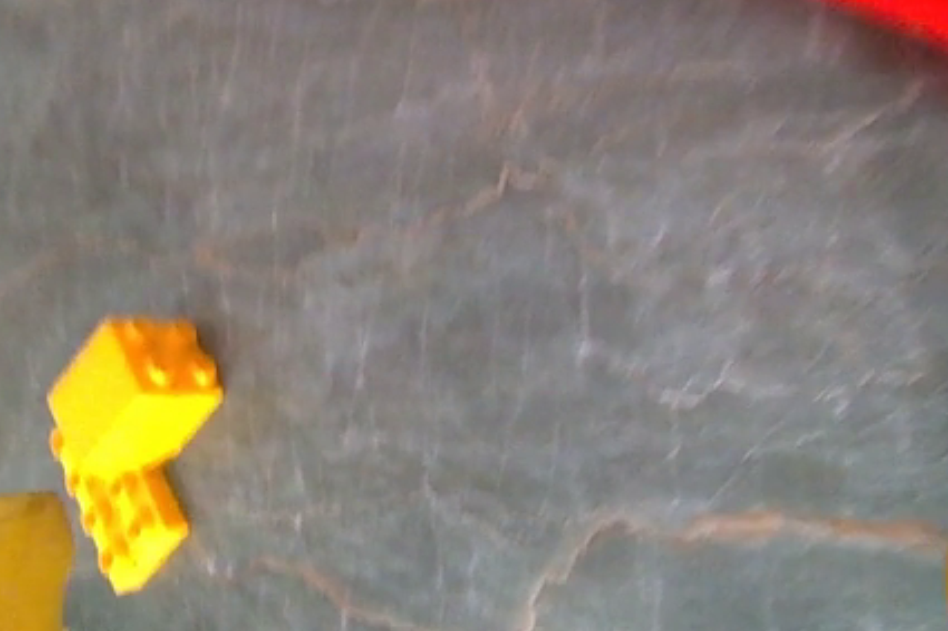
(1) Looking at the picture, what's the actual width of the yellow brick at pixel (134, 395)? Use cm.
Solution: 5.0 cm
(2) Where along the depth axis is the yellow brick at pixel (134, 395), counting from the camera? Use cm.
Solution: 26.1 cm
